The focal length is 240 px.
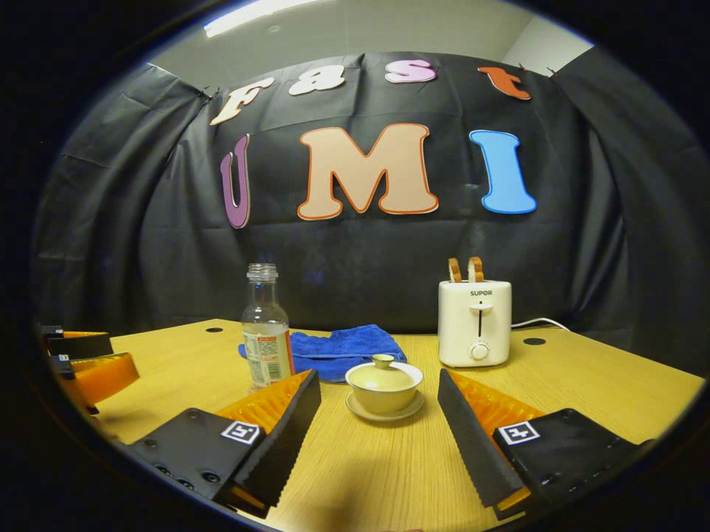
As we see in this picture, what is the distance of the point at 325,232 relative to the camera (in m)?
0.638

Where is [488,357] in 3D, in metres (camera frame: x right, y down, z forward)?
(0.225, 0.181, 0.330)

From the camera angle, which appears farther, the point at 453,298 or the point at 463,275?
the point at 463,275

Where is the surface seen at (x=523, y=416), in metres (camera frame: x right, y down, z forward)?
(0.072, 0.077, 0.064)

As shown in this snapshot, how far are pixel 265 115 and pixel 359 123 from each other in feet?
1.328

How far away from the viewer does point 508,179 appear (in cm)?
51.7

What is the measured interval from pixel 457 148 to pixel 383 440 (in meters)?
0.747

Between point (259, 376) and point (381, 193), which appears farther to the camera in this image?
point (381, 193)

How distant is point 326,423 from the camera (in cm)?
22.6

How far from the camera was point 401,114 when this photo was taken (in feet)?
1.926

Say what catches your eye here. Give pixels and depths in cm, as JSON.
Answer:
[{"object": "white toaster", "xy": [474, 322], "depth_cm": 34.4}, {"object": "bottle", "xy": [266, 332], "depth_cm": 26.9}, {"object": "teacup", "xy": [384, 384], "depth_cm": 22.4}, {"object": "blue cloth", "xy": [343, 349], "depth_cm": 40.7}]

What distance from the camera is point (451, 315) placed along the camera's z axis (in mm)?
369

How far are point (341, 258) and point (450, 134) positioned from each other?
530 mm

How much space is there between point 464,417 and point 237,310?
2.680 ft

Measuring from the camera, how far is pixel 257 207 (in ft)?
2.234

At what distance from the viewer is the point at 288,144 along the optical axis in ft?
2.164

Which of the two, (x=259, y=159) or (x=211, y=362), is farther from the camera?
(x=259, y=159)

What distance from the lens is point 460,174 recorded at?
21.87 inches
